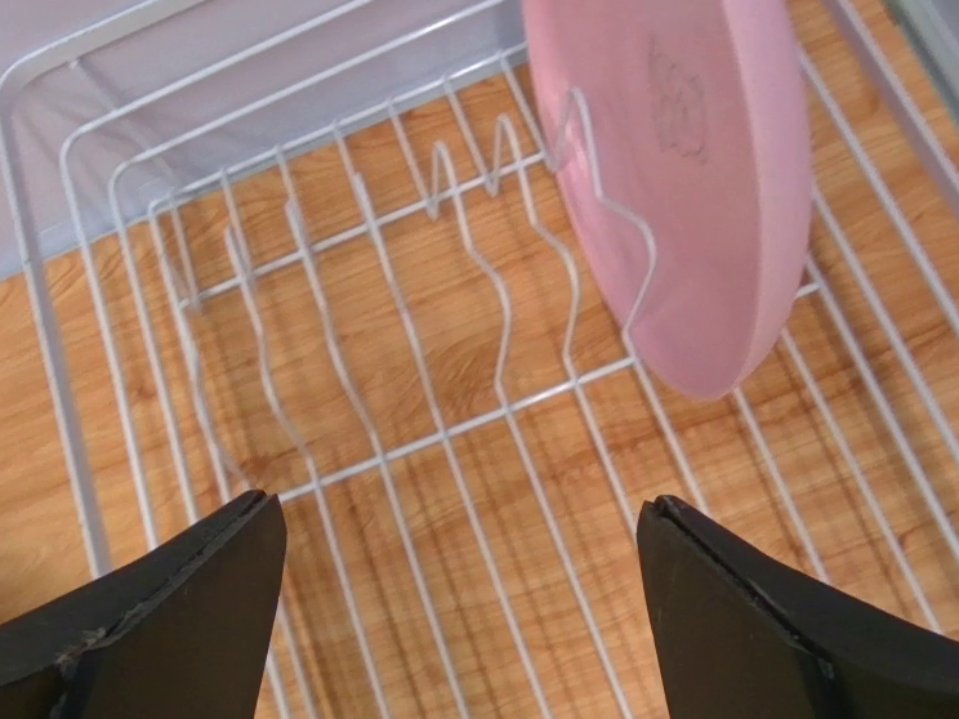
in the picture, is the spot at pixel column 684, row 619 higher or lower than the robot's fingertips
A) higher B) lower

B

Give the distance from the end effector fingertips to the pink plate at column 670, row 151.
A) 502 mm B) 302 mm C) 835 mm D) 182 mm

D

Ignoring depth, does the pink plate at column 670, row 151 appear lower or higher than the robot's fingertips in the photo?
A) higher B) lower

A

